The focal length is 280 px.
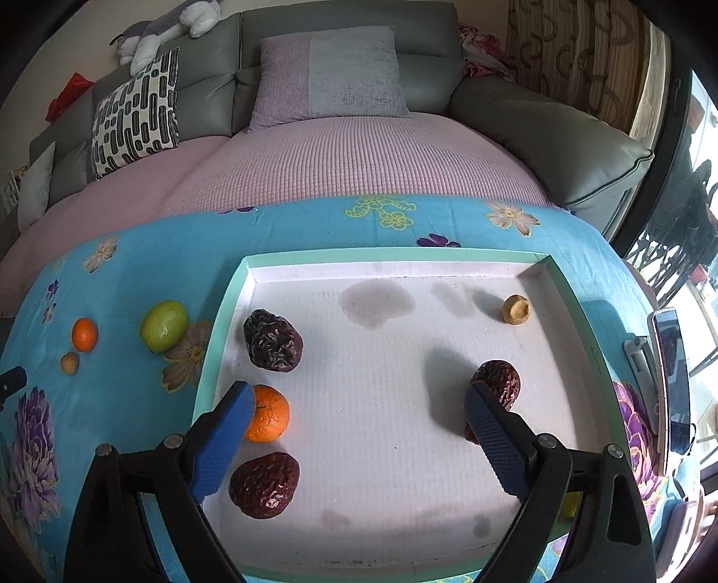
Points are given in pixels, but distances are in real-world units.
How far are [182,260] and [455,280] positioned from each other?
29.4 centimetres

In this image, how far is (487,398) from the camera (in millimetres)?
96

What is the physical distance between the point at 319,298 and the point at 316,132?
43.0cm

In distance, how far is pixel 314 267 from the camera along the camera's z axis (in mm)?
232

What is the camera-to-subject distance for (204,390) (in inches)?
6.00

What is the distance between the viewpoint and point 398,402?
174 mm

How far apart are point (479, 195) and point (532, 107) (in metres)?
0.36

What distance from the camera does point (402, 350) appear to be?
0.648ft

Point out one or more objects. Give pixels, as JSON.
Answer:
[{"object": "phone", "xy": [671, 377]}]

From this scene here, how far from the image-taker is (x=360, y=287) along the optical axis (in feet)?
0.77

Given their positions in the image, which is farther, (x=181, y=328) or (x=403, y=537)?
(x=181, y=328)

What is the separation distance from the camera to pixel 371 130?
18.68 inches

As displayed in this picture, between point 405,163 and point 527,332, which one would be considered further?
point 405,163

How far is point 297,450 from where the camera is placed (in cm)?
15.5

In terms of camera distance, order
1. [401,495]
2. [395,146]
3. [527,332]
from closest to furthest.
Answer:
[401,495], [527,332], [395,146]

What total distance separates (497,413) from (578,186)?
494 mm

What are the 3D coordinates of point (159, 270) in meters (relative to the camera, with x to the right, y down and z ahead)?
(-0.233, -0.045, 0.260)

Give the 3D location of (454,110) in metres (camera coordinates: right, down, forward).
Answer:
(0.298, -0.608, 0.645)
